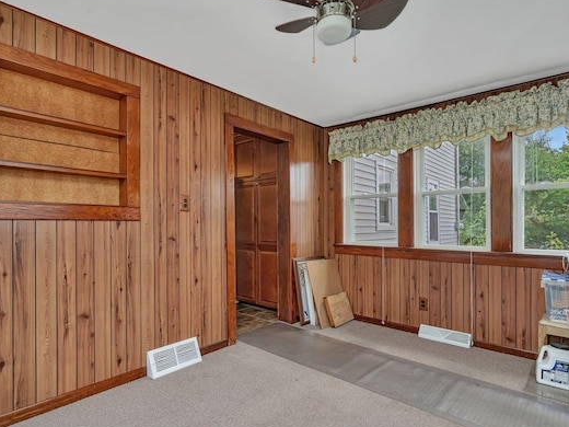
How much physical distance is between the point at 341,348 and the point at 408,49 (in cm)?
275

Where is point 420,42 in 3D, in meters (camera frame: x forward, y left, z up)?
(2.41, -1.00, 1.25)

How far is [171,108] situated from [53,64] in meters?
0.88

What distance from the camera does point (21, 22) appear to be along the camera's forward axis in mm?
2141

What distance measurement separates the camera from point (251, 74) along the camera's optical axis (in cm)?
300

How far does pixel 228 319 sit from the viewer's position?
3.34 meters

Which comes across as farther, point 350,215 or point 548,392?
point 350,215

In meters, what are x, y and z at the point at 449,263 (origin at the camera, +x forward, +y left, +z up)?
(3.52, -1.79, -0.54)

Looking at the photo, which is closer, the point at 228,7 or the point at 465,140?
the point at 228,7

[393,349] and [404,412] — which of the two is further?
[393,349]

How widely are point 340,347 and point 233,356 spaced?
1.08 meters

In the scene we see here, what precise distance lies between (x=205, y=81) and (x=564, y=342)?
4.06 metres

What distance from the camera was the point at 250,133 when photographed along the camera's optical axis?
12.4ft

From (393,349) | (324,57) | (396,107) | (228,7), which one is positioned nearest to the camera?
(228,7)

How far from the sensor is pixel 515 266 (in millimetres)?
3095

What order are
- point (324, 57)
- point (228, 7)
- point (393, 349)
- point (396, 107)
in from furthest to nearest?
point (396, 107) > point (393, 349) > point (324, 57) > point (228, 7)

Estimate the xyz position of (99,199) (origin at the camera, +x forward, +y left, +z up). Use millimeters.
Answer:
(2561, 1426, 103)

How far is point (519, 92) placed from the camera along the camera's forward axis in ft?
10.0

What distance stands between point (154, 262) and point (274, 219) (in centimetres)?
206

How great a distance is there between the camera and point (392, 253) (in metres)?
3.94

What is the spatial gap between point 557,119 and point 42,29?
13.4 ft

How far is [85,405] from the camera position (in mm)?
2254

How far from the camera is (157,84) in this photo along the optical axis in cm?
282
